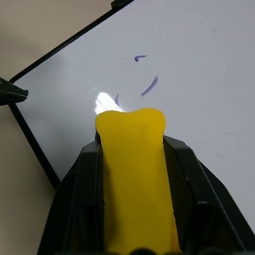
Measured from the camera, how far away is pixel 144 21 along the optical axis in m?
0.145

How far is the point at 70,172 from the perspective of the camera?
0.072 m

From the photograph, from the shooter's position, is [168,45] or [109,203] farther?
[168,45]

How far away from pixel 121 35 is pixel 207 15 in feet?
0.198

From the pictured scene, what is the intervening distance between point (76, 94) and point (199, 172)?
0.273 ft

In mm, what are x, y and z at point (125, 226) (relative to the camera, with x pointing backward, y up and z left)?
(-82, -39, 1)

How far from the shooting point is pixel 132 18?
0.146 m

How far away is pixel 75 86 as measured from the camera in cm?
12.6

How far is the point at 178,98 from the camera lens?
126 mm

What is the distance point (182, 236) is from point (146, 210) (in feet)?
0.055

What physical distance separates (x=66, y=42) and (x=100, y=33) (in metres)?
0.024

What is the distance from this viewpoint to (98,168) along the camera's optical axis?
7.4cm

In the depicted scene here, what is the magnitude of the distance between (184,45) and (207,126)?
56mm

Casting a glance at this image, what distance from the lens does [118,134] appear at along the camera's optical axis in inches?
3.79

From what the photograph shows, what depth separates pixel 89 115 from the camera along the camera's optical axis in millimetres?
121

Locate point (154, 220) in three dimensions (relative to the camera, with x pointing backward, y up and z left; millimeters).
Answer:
(-82, -36, -10)

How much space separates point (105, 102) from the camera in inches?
4.88

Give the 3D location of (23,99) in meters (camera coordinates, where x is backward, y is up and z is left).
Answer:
(-0.106, 0.015, 0.054)

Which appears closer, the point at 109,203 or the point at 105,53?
the point at 109,203

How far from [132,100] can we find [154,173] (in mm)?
51

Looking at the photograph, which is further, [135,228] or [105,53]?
[105,53]
